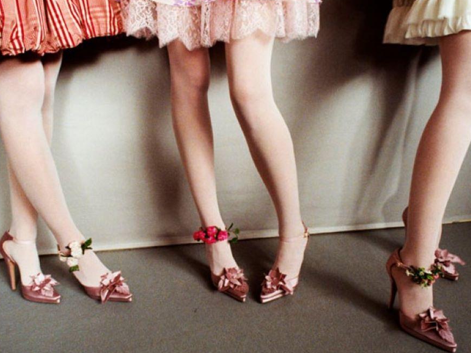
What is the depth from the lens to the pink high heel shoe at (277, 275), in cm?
98.3
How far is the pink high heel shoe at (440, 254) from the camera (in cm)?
103.2
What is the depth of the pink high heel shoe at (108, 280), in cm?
100.3
